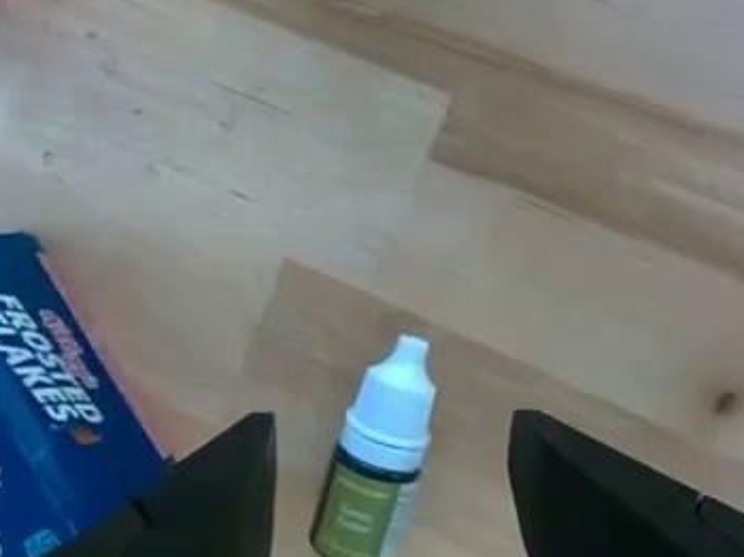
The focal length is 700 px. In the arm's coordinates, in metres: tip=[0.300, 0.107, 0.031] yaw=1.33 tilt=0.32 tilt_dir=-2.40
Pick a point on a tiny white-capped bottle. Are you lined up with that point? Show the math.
Tiny white-capped bottle: at (362, 517)
Spot straight below the gripper: (438, 395)
Gap right in the image ≈ -0.013 m
Gap up in the image ≈ -0.023 m
Image right, in the arm's axes = (cos(yaw), sin(yaw)) = (cos(1.33), sin(1.33)) = (0.238, 0.971)
Image up, in the arm's axes = (-sin(yaw), cos(yaw)) = (-0.971, 0.238)
Move = gap right × image right + gap up × image up = -0.013 × (0.238, 0.971) + (-0.023) × (-0.971, 0.238) = (0.019, -0.018) m
New position = tip + move = (0.300, 0.107) + (0.019, -0.018) = (0.319, 0.089) m
Distance to move = √(0.019² + (-0.018)²) = 0.026 m
Lined up (within 0.02 m)? 0.026 ≥ 0.02, so no
